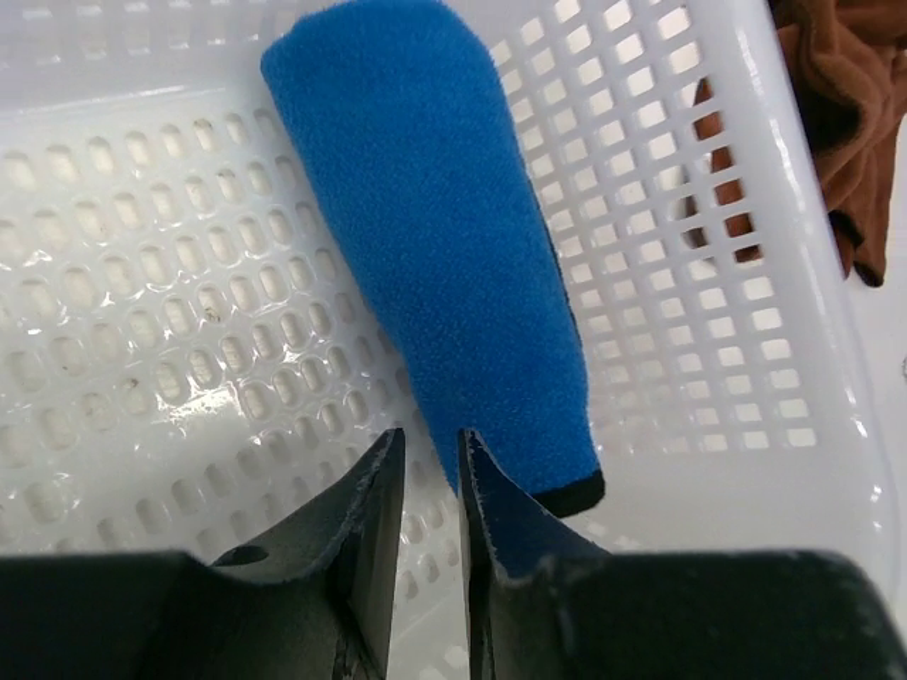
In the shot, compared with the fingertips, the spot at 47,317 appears higher.
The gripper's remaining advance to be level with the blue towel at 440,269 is 0.039 meters.
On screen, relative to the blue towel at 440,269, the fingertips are lower.
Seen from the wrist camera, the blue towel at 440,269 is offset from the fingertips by 0.002 meters to the right.
